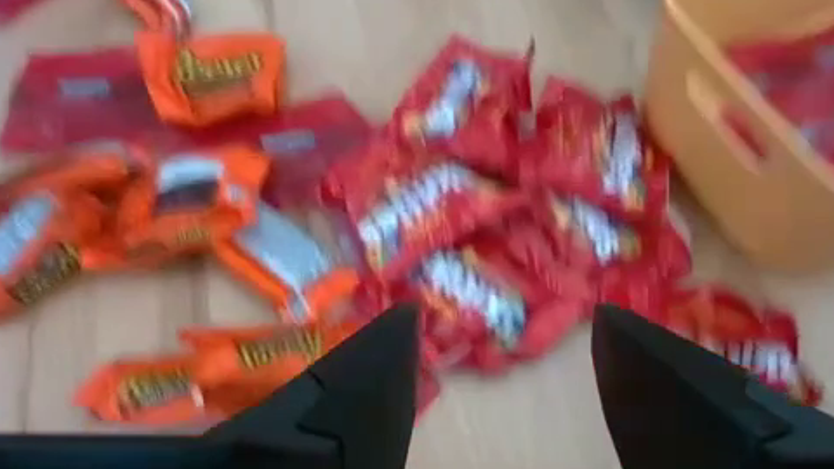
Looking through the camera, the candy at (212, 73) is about 279 millimetres away.
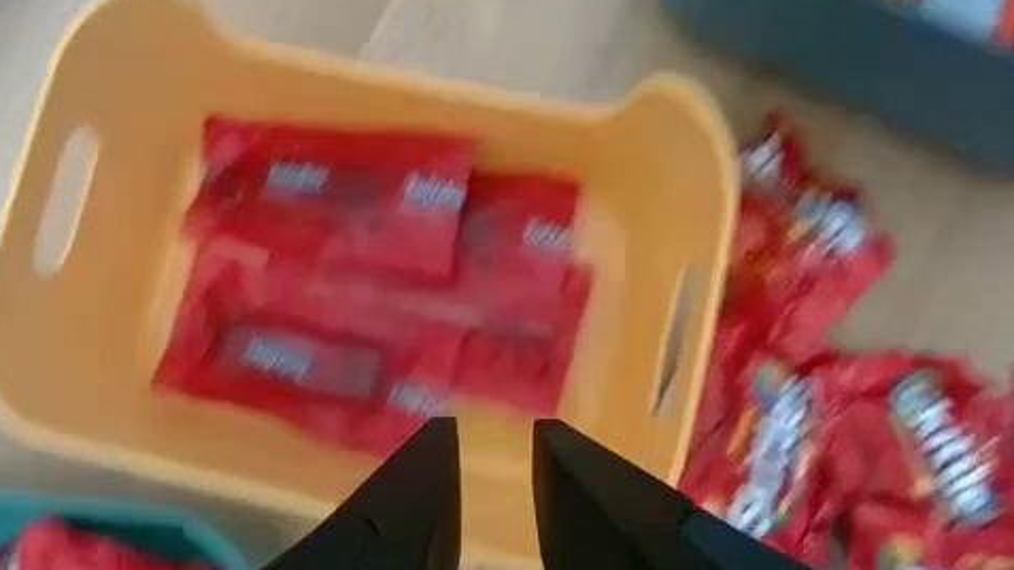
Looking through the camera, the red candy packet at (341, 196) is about 259 millimetres away.
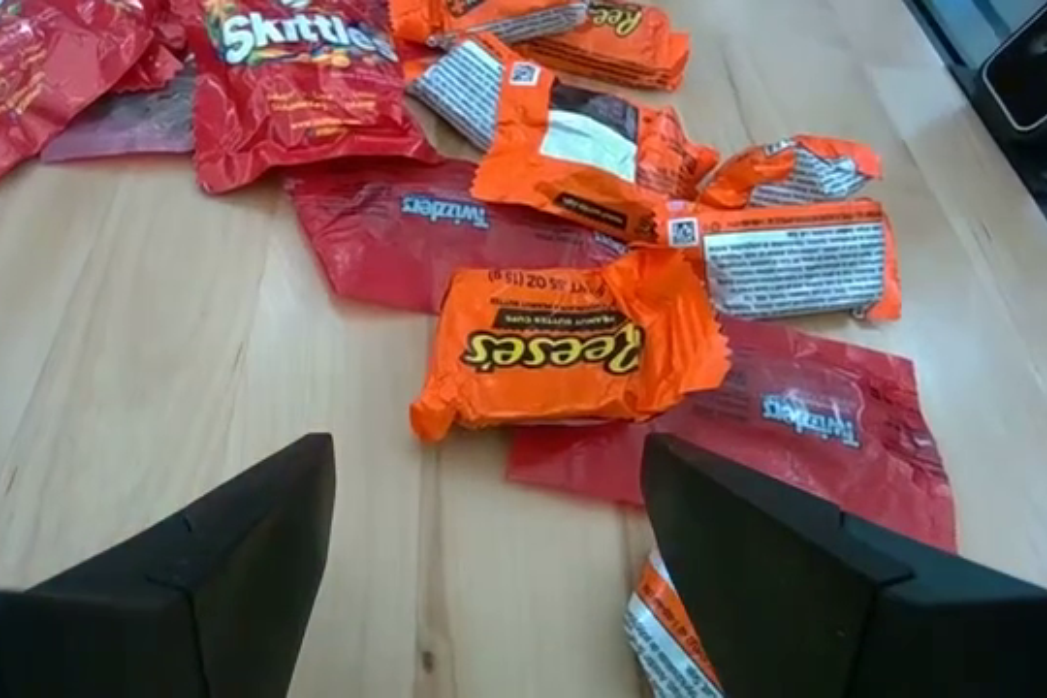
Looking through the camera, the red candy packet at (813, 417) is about 161 millimetres away.
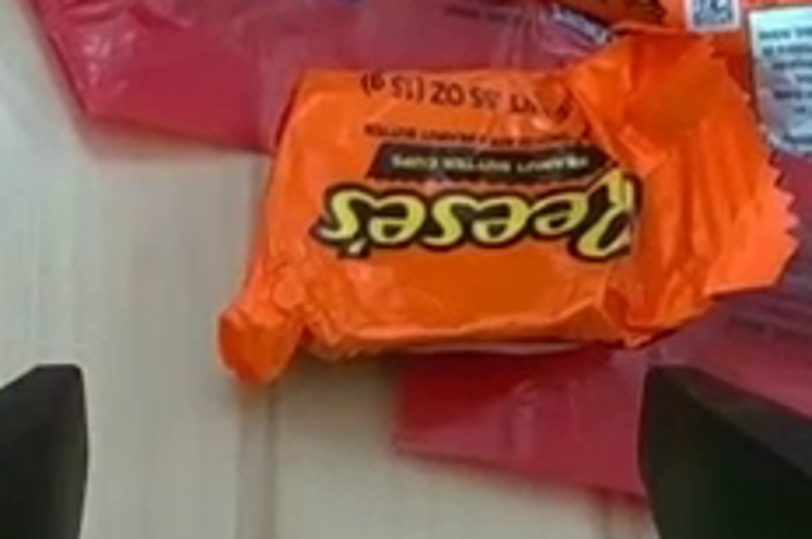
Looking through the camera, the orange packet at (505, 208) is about 154 millimetres away.
